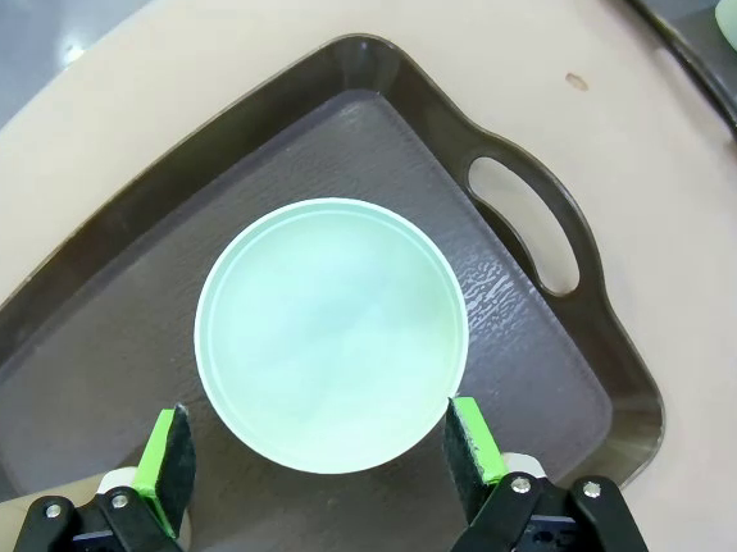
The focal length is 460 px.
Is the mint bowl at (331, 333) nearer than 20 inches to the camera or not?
Yes.

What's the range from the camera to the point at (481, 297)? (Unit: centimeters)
About 24.0 centimeters.

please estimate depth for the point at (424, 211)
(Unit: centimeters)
Roughly 24.8 centimeters from the viewpoint.

